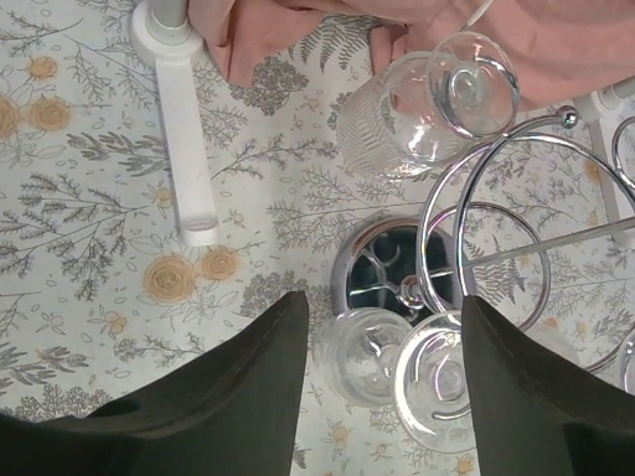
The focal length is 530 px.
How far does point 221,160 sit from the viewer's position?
48.7 cm

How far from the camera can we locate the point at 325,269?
49.7 centimetres

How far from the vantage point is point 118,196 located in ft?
1.509

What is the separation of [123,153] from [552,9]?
0.381m

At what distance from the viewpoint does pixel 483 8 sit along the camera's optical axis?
0.398 m

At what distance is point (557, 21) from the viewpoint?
1.443ft

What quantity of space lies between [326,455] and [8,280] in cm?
28.8

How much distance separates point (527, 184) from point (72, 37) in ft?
1.516

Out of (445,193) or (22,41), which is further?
(445,193)

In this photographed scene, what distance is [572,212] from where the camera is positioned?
0.588 meters

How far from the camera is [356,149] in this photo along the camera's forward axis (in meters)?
0.336

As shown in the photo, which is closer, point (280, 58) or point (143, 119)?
point (143, 119)

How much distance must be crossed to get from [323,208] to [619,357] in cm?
29.3

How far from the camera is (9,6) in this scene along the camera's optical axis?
1.516 ft

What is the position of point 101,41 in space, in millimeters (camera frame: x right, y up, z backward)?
(-179, 166, -476)

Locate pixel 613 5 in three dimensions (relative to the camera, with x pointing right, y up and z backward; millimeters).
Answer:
(238, 188, -397)

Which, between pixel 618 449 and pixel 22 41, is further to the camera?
pixel 22 41

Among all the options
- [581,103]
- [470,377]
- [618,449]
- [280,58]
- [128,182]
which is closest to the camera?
[618,449]

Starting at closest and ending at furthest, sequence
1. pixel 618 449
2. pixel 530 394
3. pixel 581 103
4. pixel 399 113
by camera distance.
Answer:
pixel 618 449 → pixel 530 394 → pixel 399 113 → pixel 581 103

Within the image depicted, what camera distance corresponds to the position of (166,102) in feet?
1.523

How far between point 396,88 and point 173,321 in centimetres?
27.4

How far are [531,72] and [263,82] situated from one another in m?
0.260

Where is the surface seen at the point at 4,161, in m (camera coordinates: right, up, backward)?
(-0.236, 0.058, -0.442)
